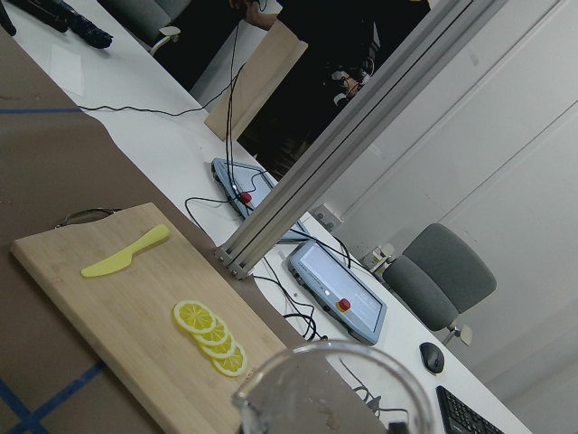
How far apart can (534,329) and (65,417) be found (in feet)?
8.75

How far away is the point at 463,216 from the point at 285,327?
2000 mm

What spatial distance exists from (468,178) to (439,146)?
0.24 meters

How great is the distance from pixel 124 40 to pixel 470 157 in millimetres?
1830

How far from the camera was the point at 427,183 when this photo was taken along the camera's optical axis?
2434 millimetres

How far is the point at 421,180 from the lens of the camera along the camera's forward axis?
2.44 meters

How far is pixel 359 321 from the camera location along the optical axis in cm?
104.7

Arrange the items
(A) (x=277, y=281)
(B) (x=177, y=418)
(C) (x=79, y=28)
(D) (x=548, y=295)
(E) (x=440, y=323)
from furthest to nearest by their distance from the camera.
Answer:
(D) (x=548, y=295)
(E) (x=440, y=323)
(C) (x=79, y=28)
(A) (x=277, y=281)
(B) (x=177, y=418)

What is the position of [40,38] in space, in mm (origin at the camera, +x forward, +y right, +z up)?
(1057, -635, 450)

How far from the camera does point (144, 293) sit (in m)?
0.54

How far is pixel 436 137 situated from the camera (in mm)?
2354

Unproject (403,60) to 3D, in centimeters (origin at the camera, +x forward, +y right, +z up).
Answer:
(54.1, 14.7, 20.2)

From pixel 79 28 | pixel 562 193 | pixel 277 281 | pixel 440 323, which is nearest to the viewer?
pixel 277 281

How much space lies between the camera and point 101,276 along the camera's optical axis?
1.678 ft

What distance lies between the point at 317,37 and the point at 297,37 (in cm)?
6.0

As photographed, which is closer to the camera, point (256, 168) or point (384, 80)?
point (384, 80)

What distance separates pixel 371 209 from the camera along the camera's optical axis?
8.462 ft

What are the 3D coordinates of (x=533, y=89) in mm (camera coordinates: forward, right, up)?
(2142, 1251, 651)

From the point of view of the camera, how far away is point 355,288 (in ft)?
3.79

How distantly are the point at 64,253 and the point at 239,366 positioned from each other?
0.26 metres

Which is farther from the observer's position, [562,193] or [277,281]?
[562,193]

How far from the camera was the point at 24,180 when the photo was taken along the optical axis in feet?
1.85

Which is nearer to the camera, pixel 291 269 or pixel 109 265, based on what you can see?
pixel 109 265
